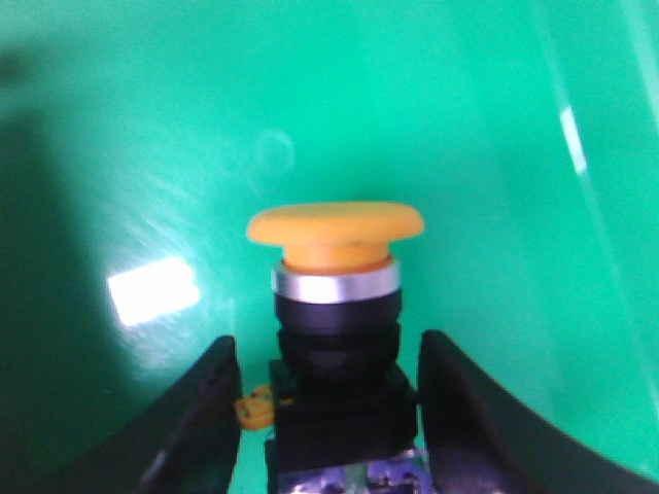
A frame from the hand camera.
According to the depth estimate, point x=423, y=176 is 18.5 centimetres from the camera.
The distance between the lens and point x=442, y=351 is 10.5 centimetres.
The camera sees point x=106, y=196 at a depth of 16.6 centimetres.
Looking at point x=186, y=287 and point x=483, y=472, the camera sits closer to point x=483, y=472.
